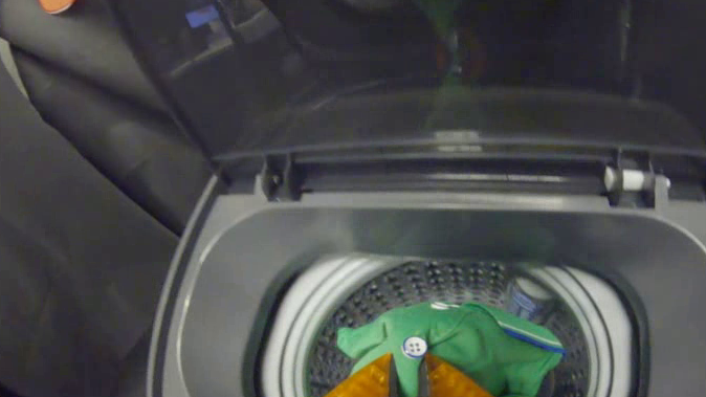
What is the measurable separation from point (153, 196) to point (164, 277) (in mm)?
285

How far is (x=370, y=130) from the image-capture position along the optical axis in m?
0.201

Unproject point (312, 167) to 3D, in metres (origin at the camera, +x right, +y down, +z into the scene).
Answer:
(-0.028, -0.024, 0.226)

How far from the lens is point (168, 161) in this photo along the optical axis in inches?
29.83

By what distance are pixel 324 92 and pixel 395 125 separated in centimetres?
4.8

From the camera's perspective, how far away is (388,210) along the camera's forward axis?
19.2 cm

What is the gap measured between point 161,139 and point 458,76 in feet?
2.461

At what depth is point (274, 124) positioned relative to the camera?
21.5cm

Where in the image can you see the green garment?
[492,351]

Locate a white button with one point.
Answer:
(414, 347)

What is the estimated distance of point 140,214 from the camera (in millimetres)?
787

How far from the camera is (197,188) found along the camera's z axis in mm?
858

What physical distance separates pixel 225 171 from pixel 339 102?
0.384 feet

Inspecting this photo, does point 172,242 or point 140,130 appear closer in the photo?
point 140,130

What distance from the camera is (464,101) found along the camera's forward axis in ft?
0.564

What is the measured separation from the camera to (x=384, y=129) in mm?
199

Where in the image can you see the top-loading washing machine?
[456,283]

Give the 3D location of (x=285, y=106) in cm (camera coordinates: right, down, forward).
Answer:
(-4.4, -6.6, 20.3)

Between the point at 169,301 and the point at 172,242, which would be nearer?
the point at 169,301

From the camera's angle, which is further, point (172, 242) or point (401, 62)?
point (172, 242)
